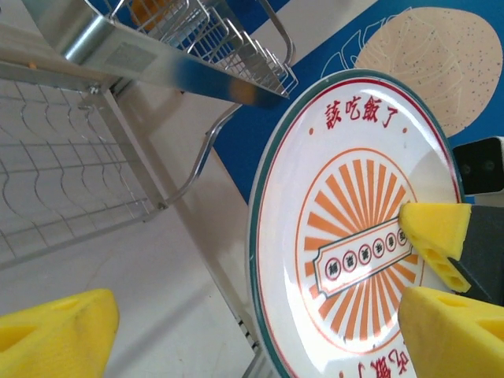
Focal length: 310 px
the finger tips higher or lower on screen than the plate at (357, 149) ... lower
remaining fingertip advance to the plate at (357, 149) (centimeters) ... 9.3
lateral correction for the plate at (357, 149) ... right
